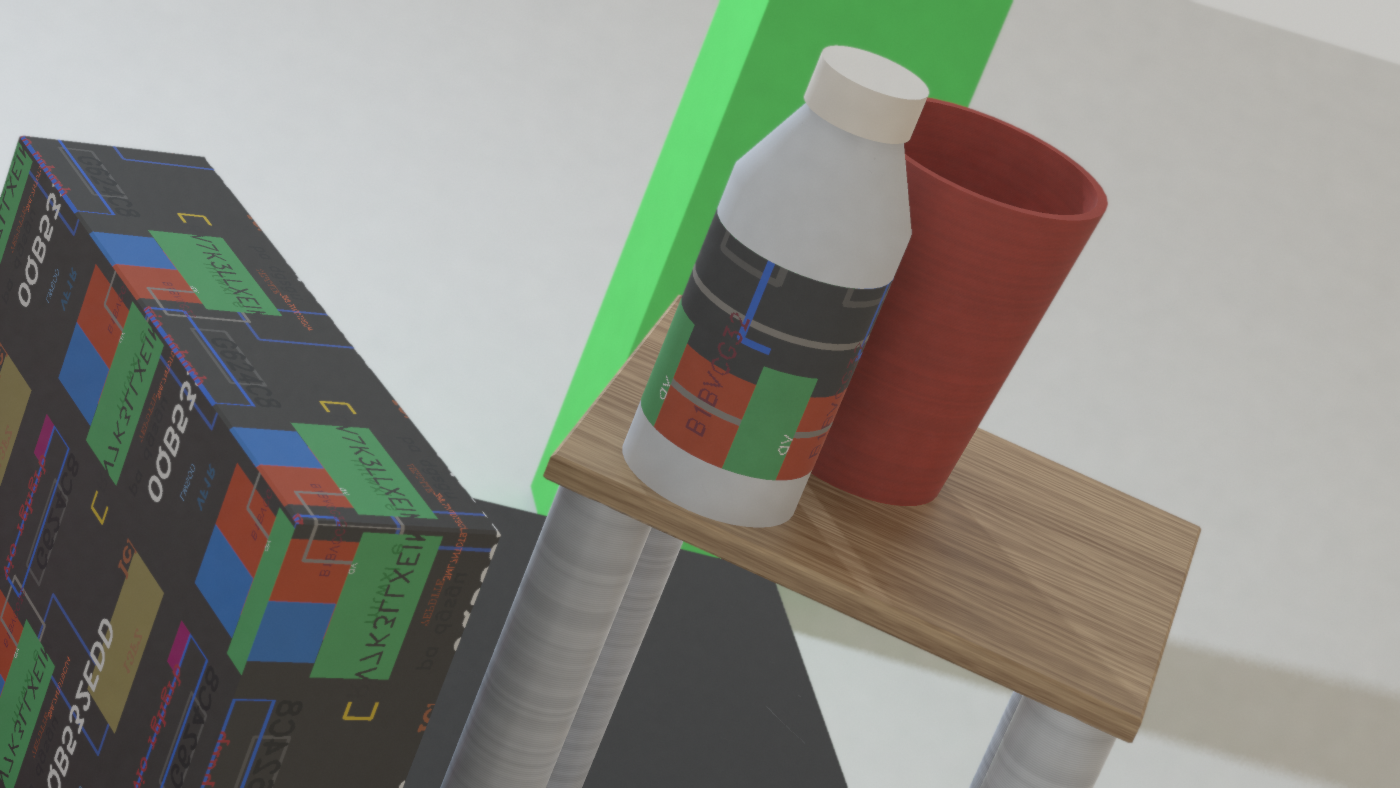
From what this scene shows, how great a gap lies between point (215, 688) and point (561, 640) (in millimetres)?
143

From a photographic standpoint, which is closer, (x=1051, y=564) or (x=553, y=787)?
(x=1051, y=564)

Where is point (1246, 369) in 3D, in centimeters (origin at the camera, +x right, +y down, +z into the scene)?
(67.7, -3.0, 467.7)

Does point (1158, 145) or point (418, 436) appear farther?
point (1158, 145)

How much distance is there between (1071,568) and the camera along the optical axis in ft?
3.497

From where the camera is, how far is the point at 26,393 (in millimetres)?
1008

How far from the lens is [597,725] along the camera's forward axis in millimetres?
1172

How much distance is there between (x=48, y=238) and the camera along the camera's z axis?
1.003 m

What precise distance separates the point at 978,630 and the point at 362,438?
18.2 centimetres

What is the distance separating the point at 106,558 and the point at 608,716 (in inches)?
9.93

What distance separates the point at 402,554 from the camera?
2.966 ft

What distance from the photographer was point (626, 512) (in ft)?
3.316

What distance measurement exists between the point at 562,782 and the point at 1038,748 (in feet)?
0.717

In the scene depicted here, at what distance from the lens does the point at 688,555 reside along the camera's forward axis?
1.619 metres

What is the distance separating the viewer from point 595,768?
142.9 centimetres

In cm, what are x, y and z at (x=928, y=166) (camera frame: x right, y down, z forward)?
(6.5, -6.5, 107.5)

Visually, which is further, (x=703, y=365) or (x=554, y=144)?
(x=554, y=144)
